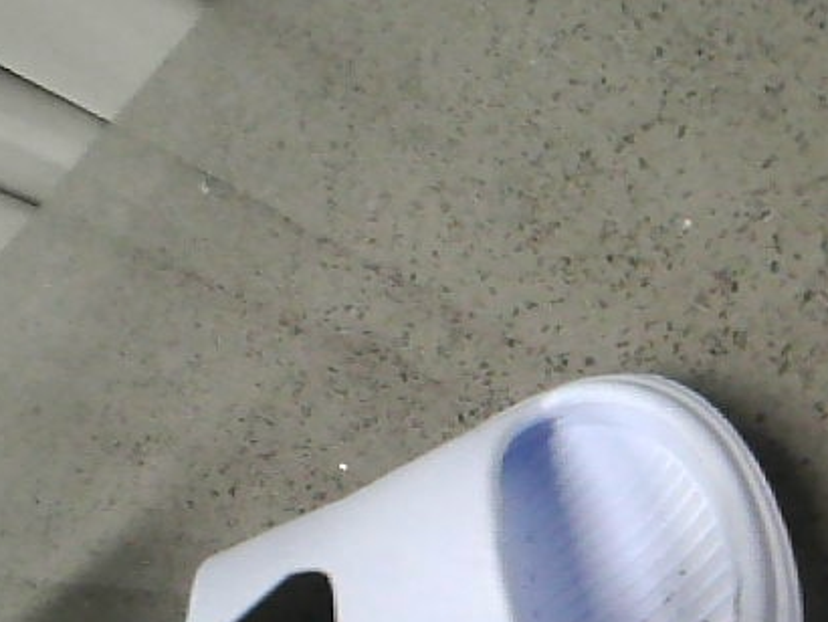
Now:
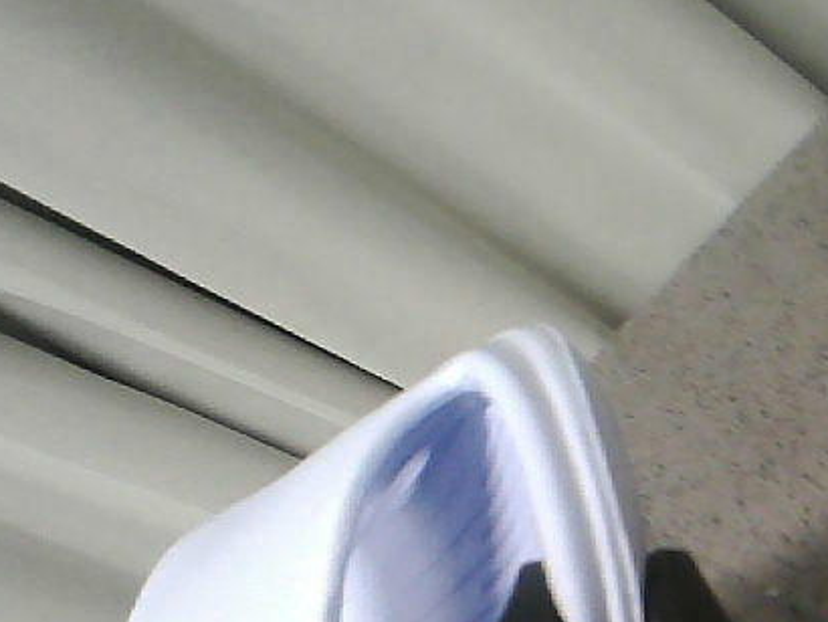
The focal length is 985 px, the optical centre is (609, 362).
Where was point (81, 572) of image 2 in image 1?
out of view
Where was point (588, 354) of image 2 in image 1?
[184, 17]
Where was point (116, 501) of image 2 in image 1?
out of view
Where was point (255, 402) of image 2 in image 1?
out of view
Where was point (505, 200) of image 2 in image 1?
out of view
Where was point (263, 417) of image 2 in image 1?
out of view
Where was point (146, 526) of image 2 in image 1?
out of view
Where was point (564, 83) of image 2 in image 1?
out of view
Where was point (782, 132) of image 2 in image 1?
out of view
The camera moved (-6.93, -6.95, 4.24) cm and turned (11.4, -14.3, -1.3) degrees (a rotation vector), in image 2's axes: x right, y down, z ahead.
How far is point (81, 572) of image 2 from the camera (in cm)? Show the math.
Same point in image 1: out of view, so can't triangulate
Estimated depth ≈ 63.9 cm
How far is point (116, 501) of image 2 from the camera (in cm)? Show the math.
Same point in image 1: out of view, so can't triangulate
Estimated depth ≈ 58.9 cm
